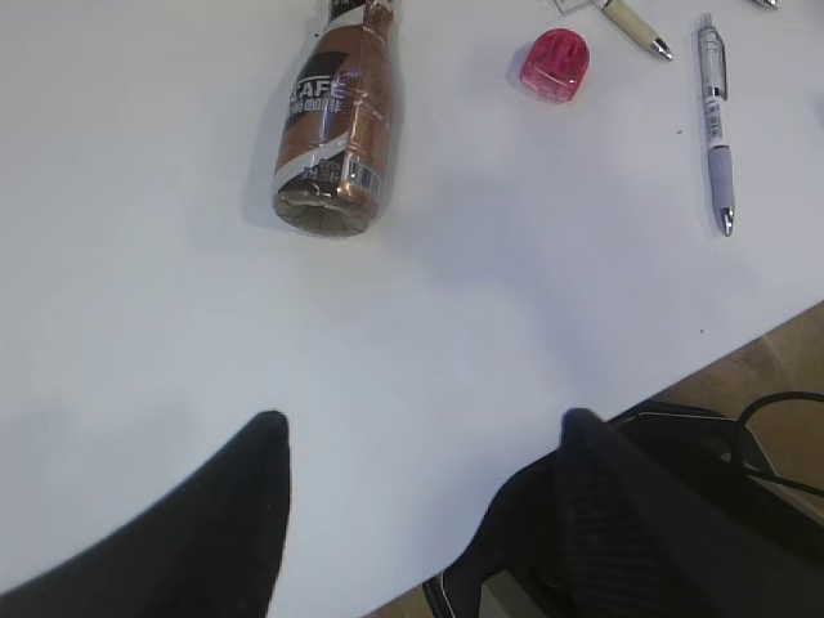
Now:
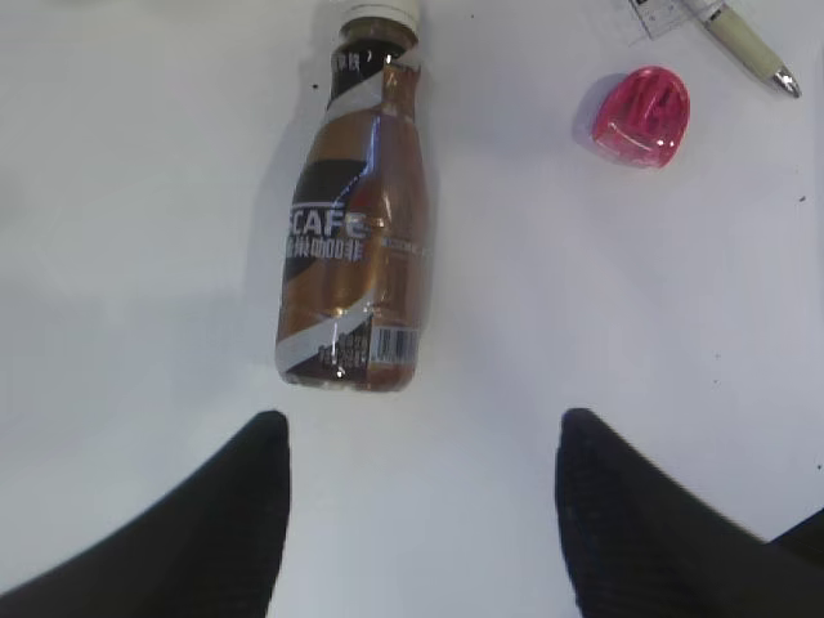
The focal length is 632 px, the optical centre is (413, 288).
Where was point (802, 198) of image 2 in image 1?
[679, 132]
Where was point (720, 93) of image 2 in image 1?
[614, 56]
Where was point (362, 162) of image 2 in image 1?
[346, 53]
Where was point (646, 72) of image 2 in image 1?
[558, 32]
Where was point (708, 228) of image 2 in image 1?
[607, 148]
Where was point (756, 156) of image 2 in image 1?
[642, 100]
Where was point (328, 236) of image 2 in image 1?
[317, 96]
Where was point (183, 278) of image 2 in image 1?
[204, 160]
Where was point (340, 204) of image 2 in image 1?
[328, 76]
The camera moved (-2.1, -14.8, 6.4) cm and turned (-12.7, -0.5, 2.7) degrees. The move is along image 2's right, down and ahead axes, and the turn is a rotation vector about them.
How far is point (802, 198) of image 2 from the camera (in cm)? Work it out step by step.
Match in image 1: (679, 132)
Lens distortion: small
With the camera's turn undone = (679, 132) rotated by (12.7, 0.5, -2.7) degrees = (697, -43)
Shift in y = -43 - 198 = -241 px
Pixels from centre = -43 - 288 = -331 px
Depth = (focal length * move down - pixels from centre * move ahead) / shift = (632 * (-14.8) - (-331) * 6.4) / (-241) = (-9353.6 - (-2118.4)) / (-241) = -7235.2 / (-241) = 30.0 cm
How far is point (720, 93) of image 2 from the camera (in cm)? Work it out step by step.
Match in image 1: (614, 56)
Lens distortion: small
With the camera's turn undone = (614, 56) rotated by (12.7, 0.5, -2.7) degrees = (628, -132)
Shift in y = -132 - 93 = -225 px
Pixels from centre = -132 - 288 = -420 px
Depth = (focal length * move down - pixels from centre * move ahead) / shift = (632 * (-14.8) - (-420) * 6.4) / (-225) = (-9353.6 - (-2688)) / (-225) = -6665.6 / (-225) = 29.6 cm
